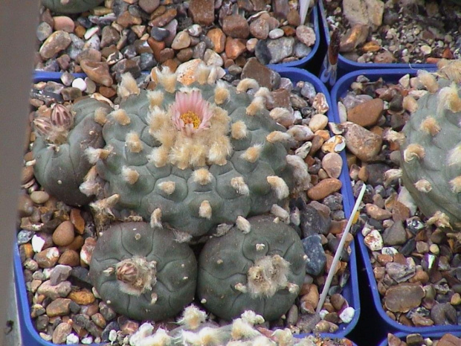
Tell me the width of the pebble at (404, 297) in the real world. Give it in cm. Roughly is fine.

about 1 cm

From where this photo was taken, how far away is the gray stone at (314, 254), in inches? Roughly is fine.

about 14 in

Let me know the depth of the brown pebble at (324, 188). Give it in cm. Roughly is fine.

about 37 cm

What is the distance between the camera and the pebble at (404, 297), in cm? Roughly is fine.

about 35 cm

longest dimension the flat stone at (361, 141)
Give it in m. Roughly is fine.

about 0.02 m

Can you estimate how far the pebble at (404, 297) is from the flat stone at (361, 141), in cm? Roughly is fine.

about 7 cm

